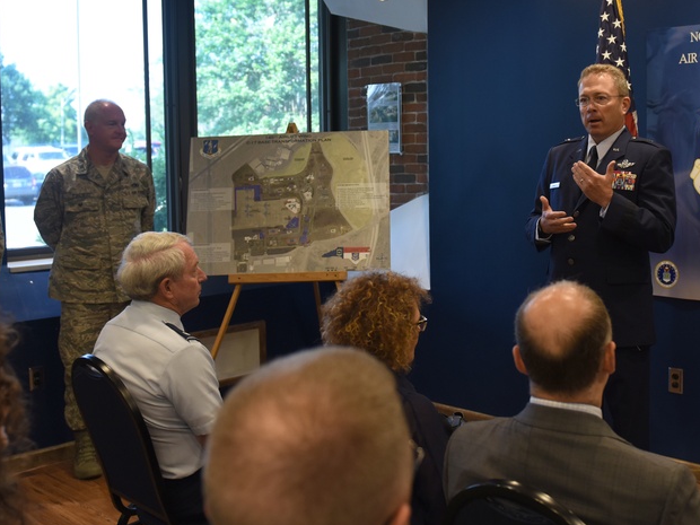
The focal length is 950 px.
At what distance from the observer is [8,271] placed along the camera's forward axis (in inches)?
193

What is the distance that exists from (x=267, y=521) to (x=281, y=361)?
160mm

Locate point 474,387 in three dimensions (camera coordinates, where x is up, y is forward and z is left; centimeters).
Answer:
(-69, 517, -68)

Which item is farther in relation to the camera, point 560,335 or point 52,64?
point 52,64

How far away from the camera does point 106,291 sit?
453 cm

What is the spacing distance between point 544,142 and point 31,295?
104 inches

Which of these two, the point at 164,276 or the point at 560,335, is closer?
the point at 560,335

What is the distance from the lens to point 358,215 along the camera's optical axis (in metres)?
4.81

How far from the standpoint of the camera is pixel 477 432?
70.2 inches

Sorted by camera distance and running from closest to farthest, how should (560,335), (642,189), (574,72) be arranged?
(560,335)
(642,189)
(574,72)

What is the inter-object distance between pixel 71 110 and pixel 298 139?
1229 millimetres

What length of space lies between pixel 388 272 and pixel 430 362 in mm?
3084

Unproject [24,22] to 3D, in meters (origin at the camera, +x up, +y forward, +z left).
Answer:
(1.21, 4.93, 1.64)

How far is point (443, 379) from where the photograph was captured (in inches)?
210

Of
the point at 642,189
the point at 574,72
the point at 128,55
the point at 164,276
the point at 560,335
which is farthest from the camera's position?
the point at 128,55

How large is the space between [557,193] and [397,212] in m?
2.17

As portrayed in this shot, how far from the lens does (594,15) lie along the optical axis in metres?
4.47

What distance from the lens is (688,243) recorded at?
13.6 ft

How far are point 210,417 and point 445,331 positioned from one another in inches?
114

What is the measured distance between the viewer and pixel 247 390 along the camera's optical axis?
86 cm

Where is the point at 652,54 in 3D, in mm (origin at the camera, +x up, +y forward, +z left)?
(922, 4223, -1342)

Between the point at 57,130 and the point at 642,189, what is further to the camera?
the point at 57,130

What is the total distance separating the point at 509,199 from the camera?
489 centimetres
